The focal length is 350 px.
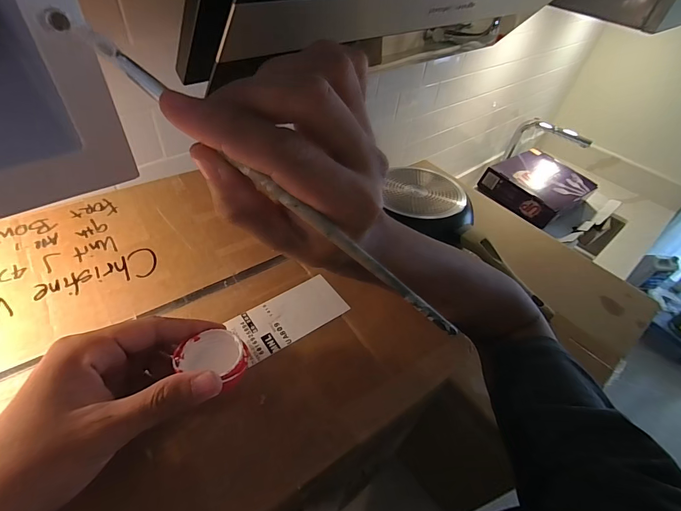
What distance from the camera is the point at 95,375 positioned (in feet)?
0.664

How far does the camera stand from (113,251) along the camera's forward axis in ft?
1.151

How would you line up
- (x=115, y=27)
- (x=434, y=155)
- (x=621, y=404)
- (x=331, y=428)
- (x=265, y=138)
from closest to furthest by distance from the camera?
(x=265, y=138) < (x=331, y=428) < (x=115, y=27) < (x=434, y=155) < (x=621, y=404)

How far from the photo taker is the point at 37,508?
0.567ft

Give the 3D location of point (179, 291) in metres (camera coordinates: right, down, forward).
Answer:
(-0.150, 0.033, 0.329)

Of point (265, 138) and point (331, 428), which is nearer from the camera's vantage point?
point (265, 138)

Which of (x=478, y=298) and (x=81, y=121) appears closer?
(x=81, y=121)

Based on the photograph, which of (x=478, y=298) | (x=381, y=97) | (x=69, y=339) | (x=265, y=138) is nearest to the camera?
(x=265, y=138)

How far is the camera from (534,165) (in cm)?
92.3

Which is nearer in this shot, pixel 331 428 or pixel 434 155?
pixel 331 428

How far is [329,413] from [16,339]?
25.7cm

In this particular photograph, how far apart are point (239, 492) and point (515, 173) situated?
85.0cm

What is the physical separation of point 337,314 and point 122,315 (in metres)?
0.188

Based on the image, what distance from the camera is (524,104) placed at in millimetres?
1224

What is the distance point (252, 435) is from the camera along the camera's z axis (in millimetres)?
244

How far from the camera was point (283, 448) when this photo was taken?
240 millimetres

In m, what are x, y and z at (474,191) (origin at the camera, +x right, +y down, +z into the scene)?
(0.314, -0.150, 0.827)

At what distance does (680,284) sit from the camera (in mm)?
1994

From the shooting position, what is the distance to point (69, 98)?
14.4 centimetres

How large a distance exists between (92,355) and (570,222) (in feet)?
3.090

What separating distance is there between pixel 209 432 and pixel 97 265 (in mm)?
204

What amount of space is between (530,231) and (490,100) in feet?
2.233

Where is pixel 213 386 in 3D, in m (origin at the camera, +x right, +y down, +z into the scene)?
(-0.074, 0.076, 0.205)
